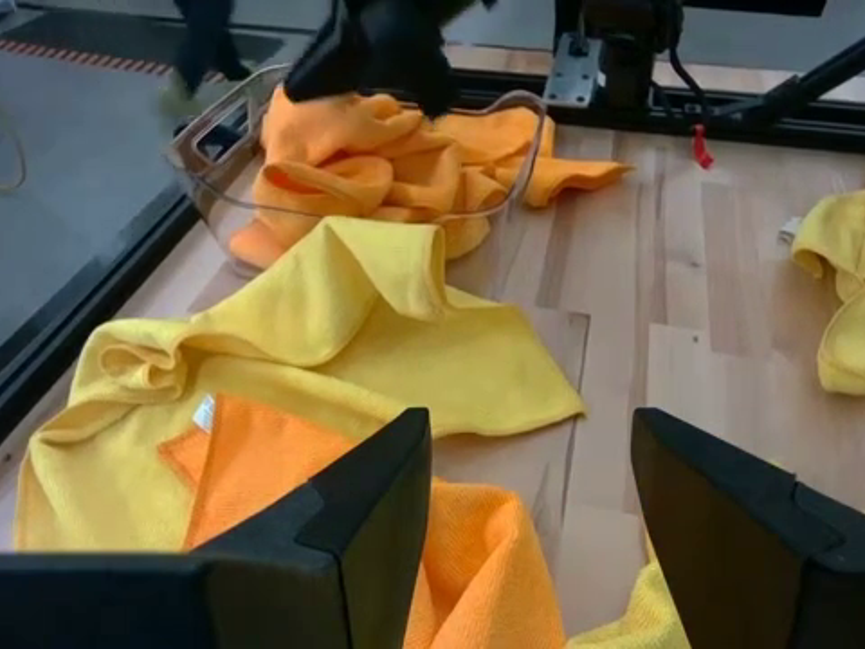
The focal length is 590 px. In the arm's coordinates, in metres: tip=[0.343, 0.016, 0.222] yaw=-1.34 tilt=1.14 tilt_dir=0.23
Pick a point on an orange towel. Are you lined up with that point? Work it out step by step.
Orange towel: pixel (438, 559)
Spot straight below the gripper: below the picture
Offset right in the picture: about -0.032 m
Offset up in the picture: about 0.062 m
Picture right, in the arm's axes = (cos(yaw), sin(yaw)) = (cos(-1.34), sin(-1.34)) = (0.229, -0.973)
Picture up, in the arm's axes = (-sin(yaw), cos(yaw)) = (0.973, 0.229)
Move = offset right * picture right + offset up * picture up = -0.032 * (0.229, -0.973) + 0.062 * (0.973, 0.229) = (0.053, 0.045) m
Goal = tip + move = (0.343, 0.016) + (0.053, 0.045) = (0.396, 0.061) m
Distance to move = sqrt(0.053^2 + 0.045^2) = 0.070 m
Lined up (within 0.02 m)? 0.070 >= 0.02, so no
